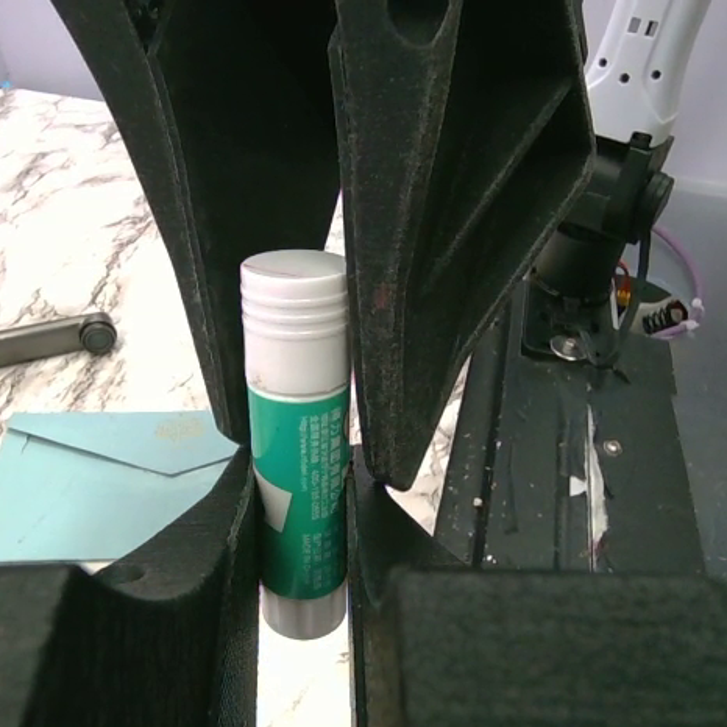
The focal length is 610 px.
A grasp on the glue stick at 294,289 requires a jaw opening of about 2cm.
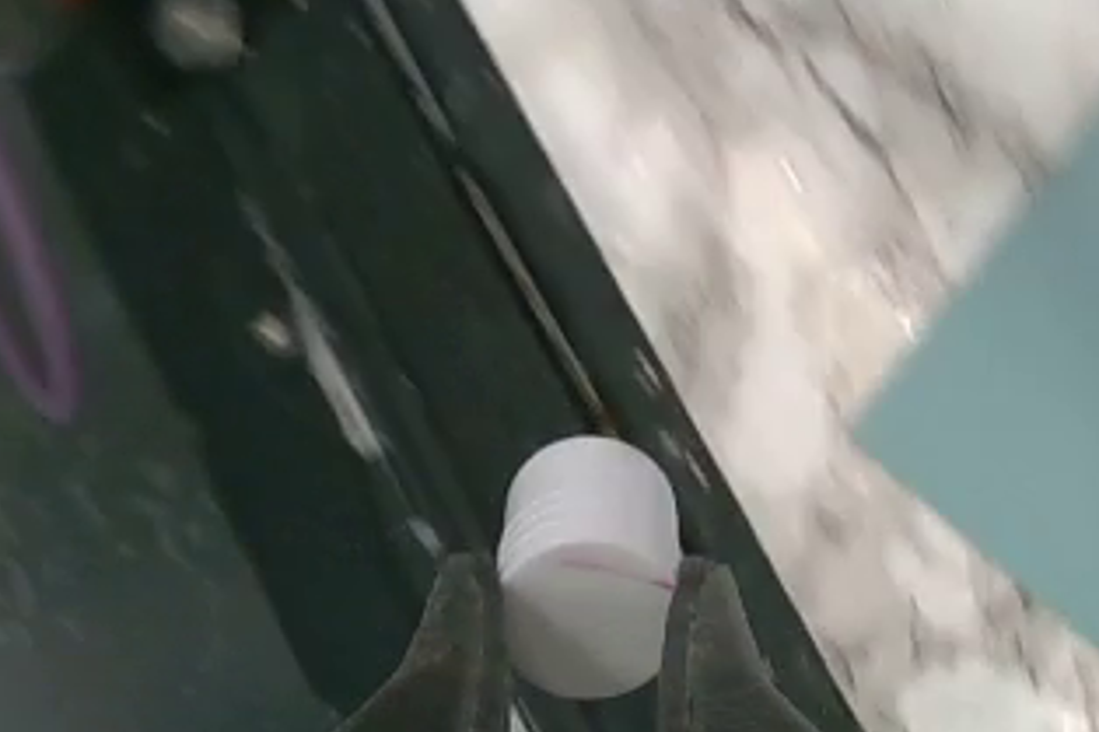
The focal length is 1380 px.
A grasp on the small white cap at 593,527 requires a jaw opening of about 2cm.
